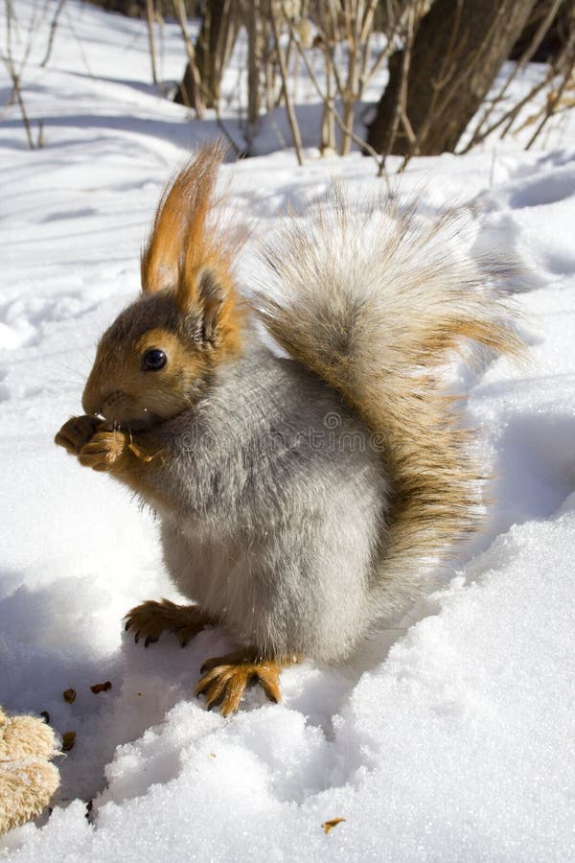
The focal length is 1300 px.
**Question:** Give me the range from the camera to the point at (x=264, y=557). Tell me briefly.
**Answer:** It's about 46.8 cm away.

**Question:** Checking: how far is the point at (x=356, y=584) from my camera right now? Tell me briefly.
**Answer:** The depth is 47.8 cm.

**Question:** Range to the squirrel @ (x=297, y=427)? Tell me briefly.
**Answer:** Its depth is about 47.4 cm.

**Question:** How far into the scene is the point at (x=394, y=278), counting from the camera? Tell me briefly.
**Answer:** Roughly 48.1 cm from the viewpoint.

**Question:** Depth estimate for the point at (x=214, y=401), please. Tell me briefly.
**Answer:** Approximately 47.6 cm.

